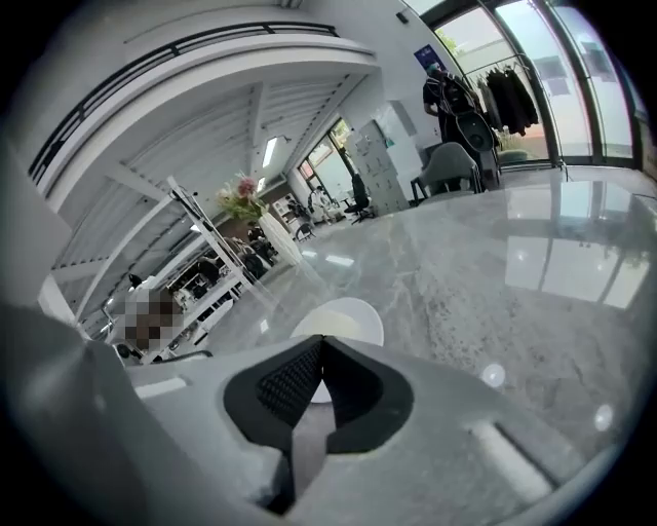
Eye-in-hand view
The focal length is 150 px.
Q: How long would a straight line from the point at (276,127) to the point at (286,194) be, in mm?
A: ~2453 millimetres.
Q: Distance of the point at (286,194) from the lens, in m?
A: ~4.962 metres.
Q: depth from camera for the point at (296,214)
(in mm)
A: ~5108 millimetres.
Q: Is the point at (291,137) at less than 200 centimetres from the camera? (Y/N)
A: N.
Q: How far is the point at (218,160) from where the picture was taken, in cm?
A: ~235.4 centimetres.
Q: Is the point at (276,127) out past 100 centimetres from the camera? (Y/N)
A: Y.
